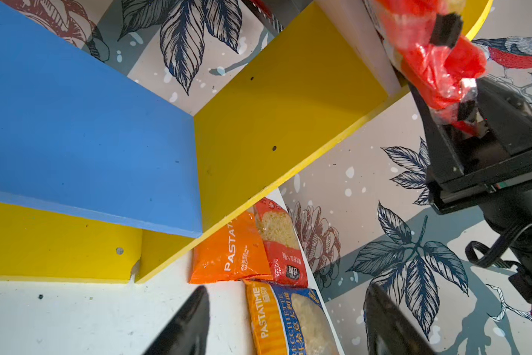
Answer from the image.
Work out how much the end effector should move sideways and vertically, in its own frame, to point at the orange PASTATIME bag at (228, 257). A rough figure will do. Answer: 10 cm left / 30 cm down
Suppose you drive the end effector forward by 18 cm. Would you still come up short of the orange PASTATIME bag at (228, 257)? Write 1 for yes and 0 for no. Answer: 1
